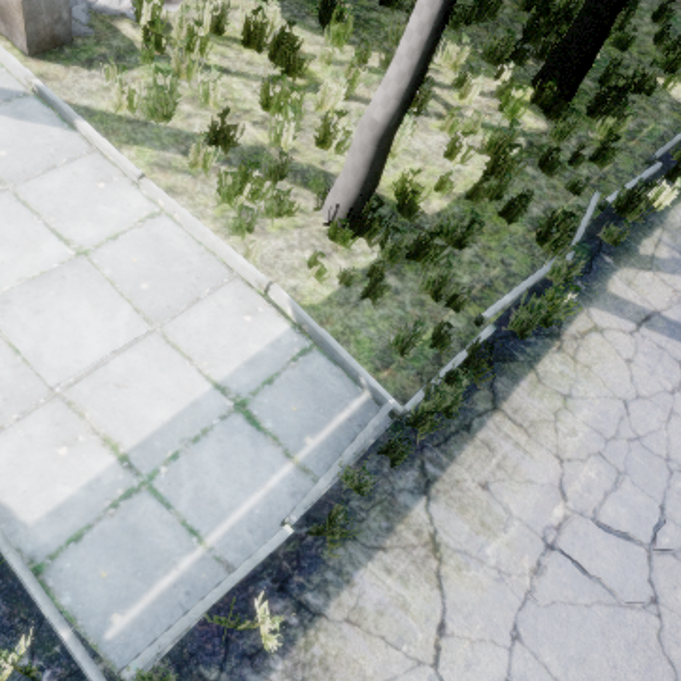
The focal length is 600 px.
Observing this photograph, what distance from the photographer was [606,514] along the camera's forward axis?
5.38m

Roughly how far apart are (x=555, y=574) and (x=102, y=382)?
3917 mm

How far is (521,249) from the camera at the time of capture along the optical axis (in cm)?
719

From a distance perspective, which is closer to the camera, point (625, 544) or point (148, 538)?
point (148, 538)

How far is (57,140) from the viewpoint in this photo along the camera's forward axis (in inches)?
235

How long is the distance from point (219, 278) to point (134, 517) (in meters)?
2.41

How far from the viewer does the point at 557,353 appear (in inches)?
252

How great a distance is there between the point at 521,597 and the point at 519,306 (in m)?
2.87

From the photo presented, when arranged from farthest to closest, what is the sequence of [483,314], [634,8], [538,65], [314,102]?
1. [634,8]
2. [538,65]
3. [314,102]
4. [483,314]

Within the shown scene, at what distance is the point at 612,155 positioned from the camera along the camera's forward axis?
8472 mm

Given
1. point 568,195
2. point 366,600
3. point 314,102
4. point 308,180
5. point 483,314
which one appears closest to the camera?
point 366,600

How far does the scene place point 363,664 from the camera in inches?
157

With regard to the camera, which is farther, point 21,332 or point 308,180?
point 308,180

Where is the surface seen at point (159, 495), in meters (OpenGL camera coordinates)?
(-1.34, -1.15, -4.22)

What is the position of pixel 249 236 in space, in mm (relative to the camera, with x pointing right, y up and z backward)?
(-922, 982, -6024)

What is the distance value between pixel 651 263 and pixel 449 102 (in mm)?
3216

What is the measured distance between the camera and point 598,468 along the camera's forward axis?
5.69m

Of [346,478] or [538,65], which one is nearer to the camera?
[346,478]

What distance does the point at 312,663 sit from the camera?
3.89 m

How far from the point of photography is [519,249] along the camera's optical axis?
718 cm

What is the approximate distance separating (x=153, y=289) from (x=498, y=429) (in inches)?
131

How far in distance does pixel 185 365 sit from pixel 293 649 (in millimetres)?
2384

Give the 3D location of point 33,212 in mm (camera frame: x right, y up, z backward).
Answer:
(-2810, 1144, -5364)
